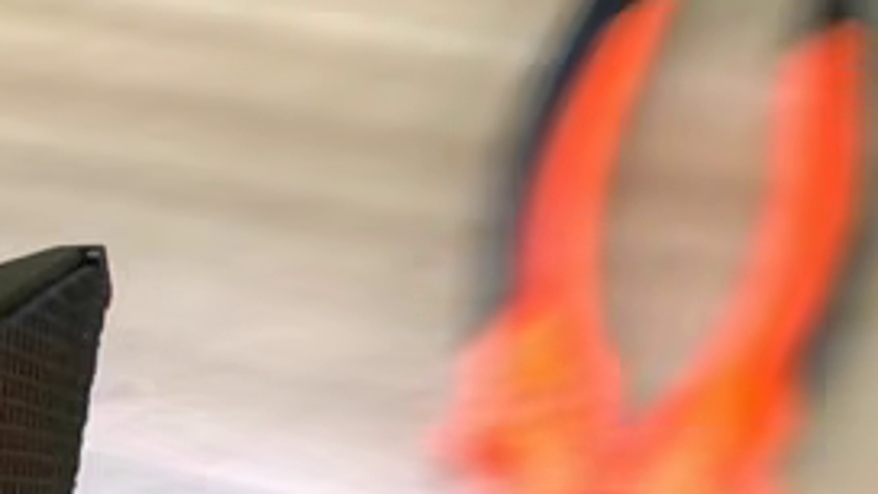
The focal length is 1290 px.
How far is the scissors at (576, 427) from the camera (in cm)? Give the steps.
True size ~ 4.9 cm
Edge pixels: (455, 397), (781, 478)
Size in pixels = sqrt((781 - 455)**2 + (478 - 397)**2) = 336 px
Depth = focal length * true size / size in pixels = 1290 * 4.9 / 336 = 18.8 cm
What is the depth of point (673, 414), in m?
0.188
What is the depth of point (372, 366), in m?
0.199
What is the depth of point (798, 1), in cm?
22.4
